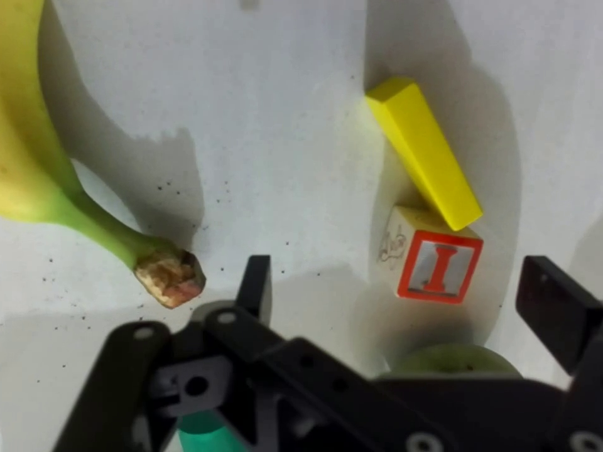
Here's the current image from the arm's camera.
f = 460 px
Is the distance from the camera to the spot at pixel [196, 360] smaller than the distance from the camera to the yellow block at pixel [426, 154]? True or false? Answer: true
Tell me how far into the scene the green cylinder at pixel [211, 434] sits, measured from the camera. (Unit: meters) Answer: approx. 0.204 meters
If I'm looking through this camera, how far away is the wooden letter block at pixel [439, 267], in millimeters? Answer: approx. 186 millimeters
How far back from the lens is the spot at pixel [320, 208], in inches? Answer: approx. 7.9 inches
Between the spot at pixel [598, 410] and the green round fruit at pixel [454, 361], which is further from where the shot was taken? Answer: the green round fruit at pixel [454, 361]
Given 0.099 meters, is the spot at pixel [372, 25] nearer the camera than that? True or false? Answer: false
